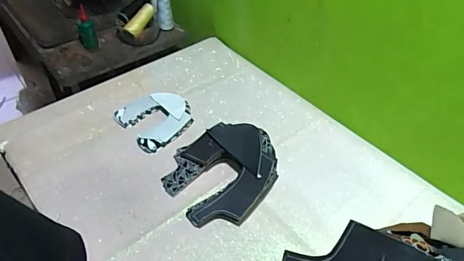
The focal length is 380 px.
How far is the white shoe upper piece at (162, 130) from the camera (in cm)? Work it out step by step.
Edges: (136, 141), (188, 103)
Physical size ≈ 14.3 cm
Apparent size = √((188 − 136)² + (141 − 103)²) = 64 px
Distance from the camera = focal length × physical size / apparent size = 380 × 14.3 / 64 = 84.9 cm
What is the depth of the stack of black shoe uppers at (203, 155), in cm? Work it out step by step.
Edges: (161, 179), (277, 179)
Physical size ≈ 22.0 cm
Apparent size = 277 − 161 = 116 px
Distance from the camera = focal length × physical size / apparent size = 380 × 22.0 / 116 = 72.1 cm
